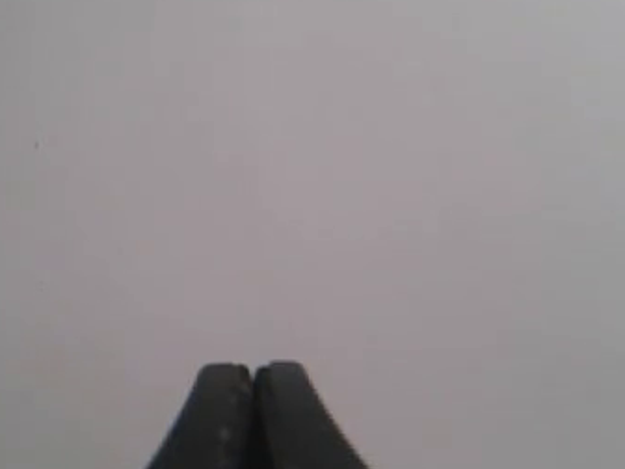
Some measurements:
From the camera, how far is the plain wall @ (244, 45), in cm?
68.6
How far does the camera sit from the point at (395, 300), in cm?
71.9
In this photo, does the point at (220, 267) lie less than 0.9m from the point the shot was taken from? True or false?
True
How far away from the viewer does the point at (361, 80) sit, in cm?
69.6
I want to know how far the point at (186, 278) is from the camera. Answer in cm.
70.3
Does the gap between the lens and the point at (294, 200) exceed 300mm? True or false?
True
